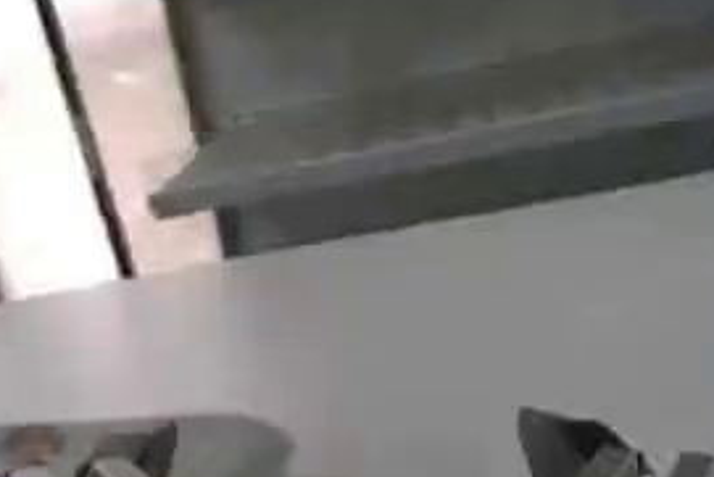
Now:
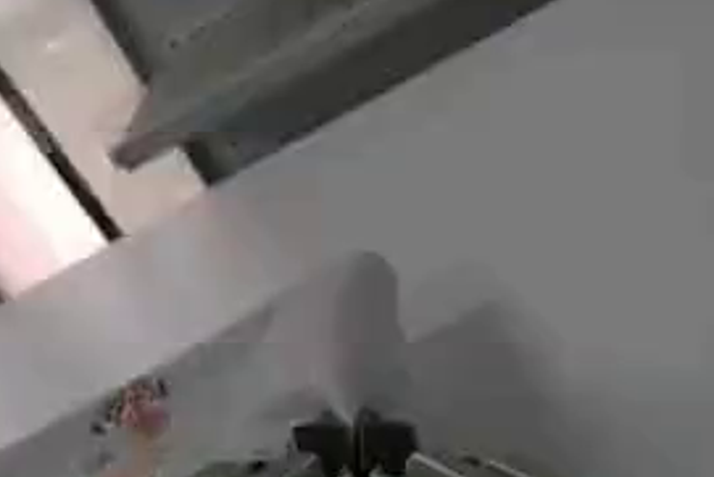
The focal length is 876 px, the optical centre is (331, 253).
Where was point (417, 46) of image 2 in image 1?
[456, 191]
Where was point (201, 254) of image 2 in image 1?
[196, 316]
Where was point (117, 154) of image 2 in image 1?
[152, 200]
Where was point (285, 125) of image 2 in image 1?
[314, 223]
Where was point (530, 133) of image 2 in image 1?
[508, 305]
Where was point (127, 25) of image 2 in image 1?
[202, 88]
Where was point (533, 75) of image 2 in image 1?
[530, 256]
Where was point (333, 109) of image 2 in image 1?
[362, 223]
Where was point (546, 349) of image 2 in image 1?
out of view
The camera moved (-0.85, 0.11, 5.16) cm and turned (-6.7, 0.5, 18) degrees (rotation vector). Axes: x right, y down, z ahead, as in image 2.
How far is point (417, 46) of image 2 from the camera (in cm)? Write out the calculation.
Match in image 1: (456, 191)
Lens distortion: small
With the camera's turn undone = (456, 191) rotated by (6.7, -0.5, -18) degrees = (409, 53)
Parallax in x = 409 - 417 = -8 px, too small to triangulate
Estimated depth ≈ 143.0 cm
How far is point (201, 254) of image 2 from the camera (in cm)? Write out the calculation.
Match in image 1: (196, 316)
Lens distortion: small
With the camera's turn undone = (196, 316) rotated by (6.7, -0.5, -18) degrees = (199, 255)
Parallax in x = 199 - 201 = -2 px, too small to triangulate
Estimated depth ≈ 51.5 cm
